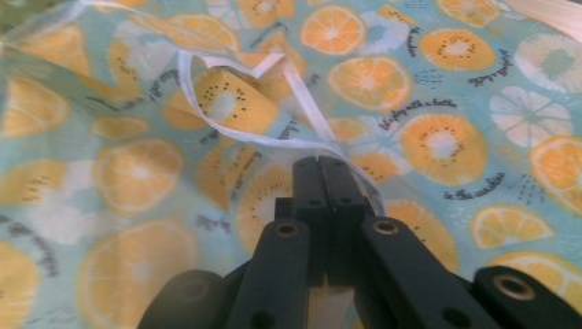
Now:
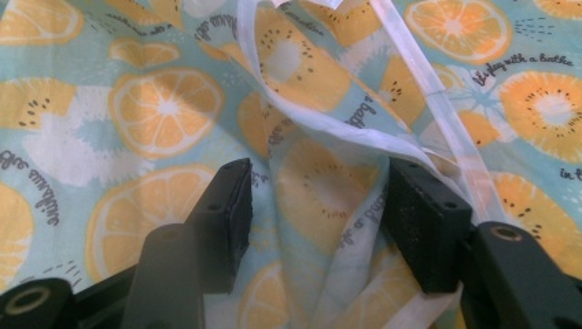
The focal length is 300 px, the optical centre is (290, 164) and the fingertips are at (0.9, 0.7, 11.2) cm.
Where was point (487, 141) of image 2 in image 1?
[388, 175]
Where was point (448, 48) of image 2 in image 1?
[361, 101]
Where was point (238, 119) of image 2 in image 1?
[195, 178]
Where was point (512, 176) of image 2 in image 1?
[406, 201]
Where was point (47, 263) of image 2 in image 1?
[47, 307]
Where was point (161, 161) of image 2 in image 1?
[135, 217]
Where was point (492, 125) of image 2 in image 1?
[392, 162]
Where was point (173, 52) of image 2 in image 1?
[143, 125]
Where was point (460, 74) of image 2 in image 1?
[368, 122]
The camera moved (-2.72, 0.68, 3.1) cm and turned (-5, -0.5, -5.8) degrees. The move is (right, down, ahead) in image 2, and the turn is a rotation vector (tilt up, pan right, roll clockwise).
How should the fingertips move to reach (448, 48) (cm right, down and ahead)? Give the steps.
In image 1: (361, 101)
Lens distortion: small
With the camera's turn undone = (361, 101) rotated by (5, 0.5, 5.8) degrees = (373, 81)
Disparity in x = 373 - 448 = -75 px
Pixels from centre = 373 - 290 = 83 px
Depth = (focal length * move right - pixels from centre * move ahead) / disparity = (300 * (-2.72) - 83 * 3.1) / (-75) = (-816 - 257.3) / (-75) = -1073.3 / (-75) = 14.3 cm
Right of the camera = (x - centre x) * depth / focal length = (448 - 290) * 14.3 / 300 = 7.5 cm
Down from the camera = (y - centre y) * depth / focal length = (48 - 164) * 14.3 / 300 = -5.5 cm
Offset = (right, down, depth) - fingertips = (7.5, -5.5, 14.3) - (0.9, 0.7, 11.2) = (6.6, -6.2, 3.1) cm
Between the fingers? no
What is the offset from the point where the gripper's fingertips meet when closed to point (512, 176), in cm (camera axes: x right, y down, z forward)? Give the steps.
In image 1: (406, 201)
Lens distortion: small
With the camera's turn undone = (406, 201) rotated by (5, 0.5, 5.8) degrees = (405, 186)
Disparity in x = 405 - 512 = -107 px
Pixels from centre = 405 - 290 = 115 px
Depth = (focal length * move right - pixels from centre * move ahead) / disparity = (300 * (-2.72) - 115 * 3.1) / (-107) = (-816 - 356.5) / (-107) = -1172.5 / (-107) = 11.0 cm
Right of the camera = (x - centre x) * depth / focal length = (512 - 290) * 11.0 / 300 = 8.1 cm
Down from the camera = (y - centre y) * depth / focal length = (176 - 164) * 11.0 / 300 = 0.4 cm
Offset = (right, down, depth) - fingertips = (8.1, 0.4, 11.0) - (0.9, 0.7, 11.2) = (7.2, -0.3, -0.2) cm
Between the fingers? no
